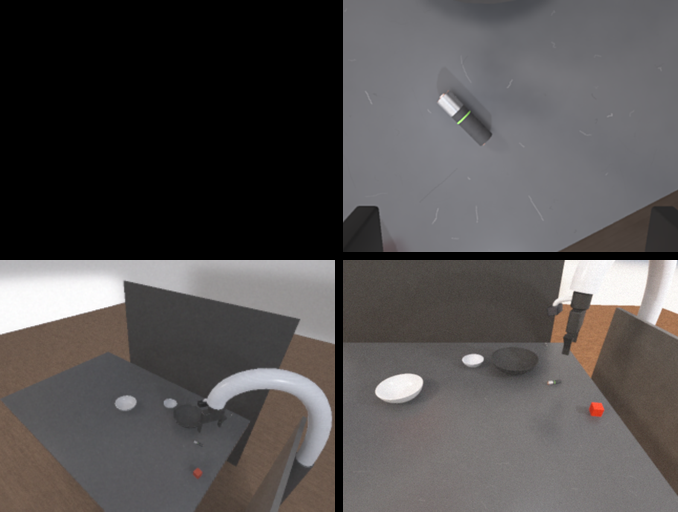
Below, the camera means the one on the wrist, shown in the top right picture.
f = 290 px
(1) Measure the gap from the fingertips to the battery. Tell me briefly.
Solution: Approximately 12.7cm.
